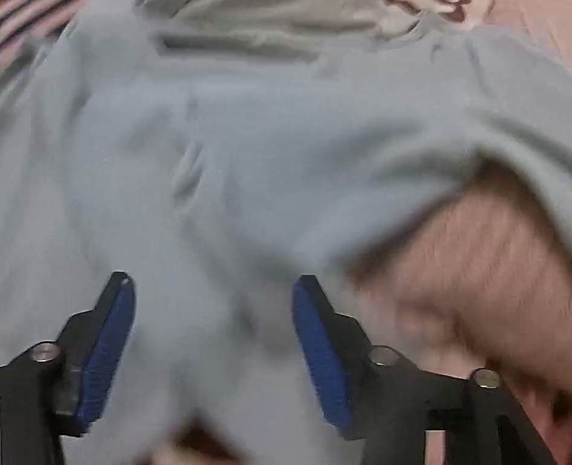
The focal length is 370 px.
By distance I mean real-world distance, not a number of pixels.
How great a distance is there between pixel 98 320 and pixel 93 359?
0.57 inches

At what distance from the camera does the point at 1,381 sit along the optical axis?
5.8 centimetres

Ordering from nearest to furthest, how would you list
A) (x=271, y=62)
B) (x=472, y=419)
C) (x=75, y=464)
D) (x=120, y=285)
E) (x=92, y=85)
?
(x=472, y=419) → (x=120, y=285) → (x=75, y=464) → (x=92, y=85) → (x=271, y=62)

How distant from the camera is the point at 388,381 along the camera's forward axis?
0.245 feet

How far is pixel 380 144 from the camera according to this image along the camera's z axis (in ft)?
0.699

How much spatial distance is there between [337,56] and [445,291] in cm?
20.4

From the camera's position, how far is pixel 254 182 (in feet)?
0.720

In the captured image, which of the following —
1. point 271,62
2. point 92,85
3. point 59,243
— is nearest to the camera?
point 59,243

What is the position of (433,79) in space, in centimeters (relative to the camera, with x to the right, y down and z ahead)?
(11.2, -10.5, 24.0)

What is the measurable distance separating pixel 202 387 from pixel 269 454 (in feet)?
0.161

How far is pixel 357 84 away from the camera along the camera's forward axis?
25.3cm

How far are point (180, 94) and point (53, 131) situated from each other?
0.331ft

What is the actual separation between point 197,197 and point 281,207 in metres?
0.049

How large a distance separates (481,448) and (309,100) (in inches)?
9.16

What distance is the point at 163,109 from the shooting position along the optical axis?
0.800 feet

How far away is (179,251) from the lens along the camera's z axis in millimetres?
193

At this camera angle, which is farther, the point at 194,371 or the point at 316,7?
the point at 316,7

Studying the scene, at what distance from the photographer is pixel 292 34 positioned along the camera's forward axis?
0.283 m

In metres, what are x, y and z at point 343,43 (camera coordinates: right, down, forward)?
(0.055, -0.157, 0.287)

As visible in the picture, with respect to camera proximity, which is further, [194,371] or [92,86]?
[92,86]

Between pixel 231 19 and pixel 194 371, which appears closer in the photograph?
pixel 194 371

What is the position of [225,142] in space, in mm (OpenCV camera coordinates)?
(-39, -59, 237)

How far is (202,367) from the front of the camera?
6.75 inches
